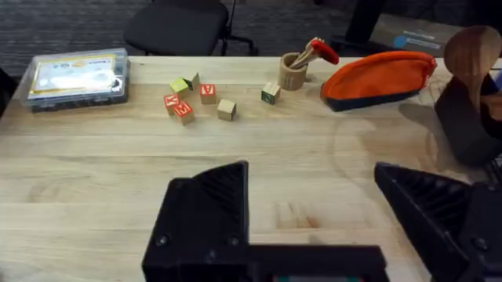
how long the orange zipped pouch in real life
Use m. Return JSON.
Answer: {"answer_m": 0.231}
